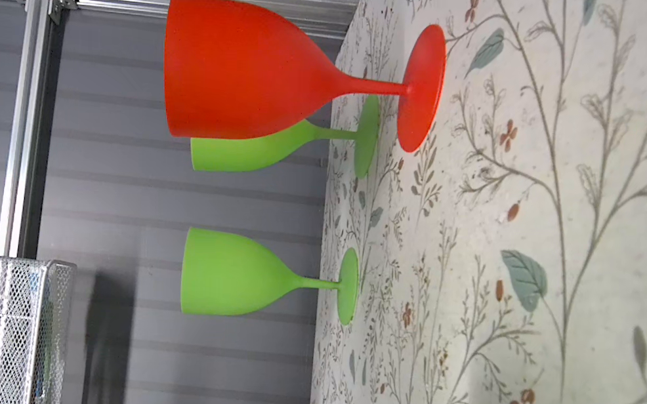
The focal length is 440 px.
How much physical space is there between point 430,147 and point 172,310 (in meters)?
0.47

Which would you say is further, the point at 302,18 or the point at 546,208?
the point at 302,18

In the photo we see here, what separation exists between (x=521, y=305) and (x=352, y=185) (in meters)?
0.31

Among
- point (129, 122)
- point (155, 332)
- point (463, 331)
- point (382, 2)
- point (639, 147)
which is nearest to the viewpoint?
point (639, 147)

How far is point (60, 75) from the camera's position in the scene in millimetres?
655

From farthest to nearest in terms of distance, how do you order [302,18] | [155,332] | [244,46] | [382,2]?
[302,18] > [155,332] > [382,2] > [244,46]

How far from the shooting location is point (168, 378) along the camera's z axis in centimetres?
59.6

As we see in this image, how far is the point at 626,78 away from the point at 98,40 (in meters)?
0.71

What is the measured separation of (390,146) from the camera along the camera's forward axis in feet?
1.24

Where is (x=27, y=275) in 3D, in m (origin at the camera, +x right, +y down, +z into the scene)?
(-0.365, 0.083, 0.486)

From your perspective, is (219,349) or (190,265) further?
(219,349)

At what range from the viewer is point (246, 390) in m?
0.61

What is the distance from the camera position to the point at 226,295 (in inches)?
15.89

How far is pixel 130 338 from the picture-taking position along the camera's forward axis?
1.958 feet

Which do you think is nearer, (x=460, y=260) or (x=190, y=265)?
(x=460, y=260)

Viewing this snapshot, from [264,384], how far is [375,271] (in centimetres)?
34.0

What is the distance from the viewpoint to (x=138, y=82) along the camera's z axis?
676 mm

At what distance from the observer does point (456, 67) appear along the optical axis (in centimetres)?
27.8

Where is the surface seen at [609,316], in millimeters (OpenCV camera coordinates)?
(83, 33, 145)

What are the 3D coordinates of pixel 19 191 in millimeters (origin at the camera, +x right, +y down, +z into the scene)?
(-440, -17, 583)

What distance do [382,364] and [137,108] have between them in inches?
21.12

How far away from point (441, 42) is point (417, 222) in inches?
4.02

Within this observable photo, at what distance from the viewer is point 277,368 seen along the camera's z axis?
631 millimetres
